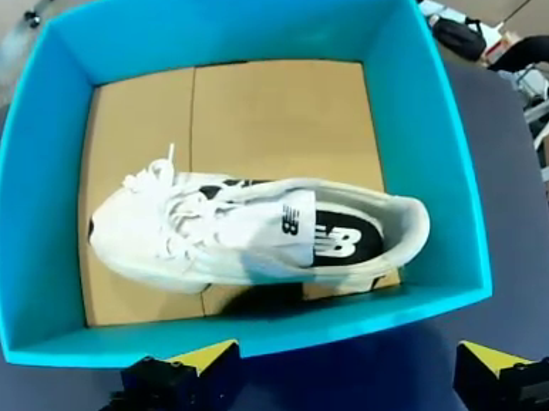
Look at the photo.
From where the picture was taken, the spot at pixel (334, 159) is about 32.3 centimetres away.
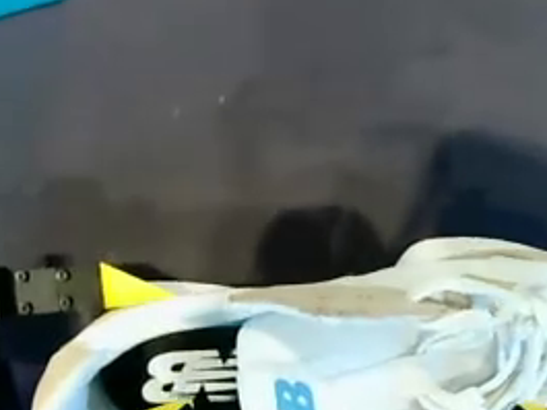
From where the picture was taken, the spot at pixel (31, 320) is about 23.7 centimetres away.
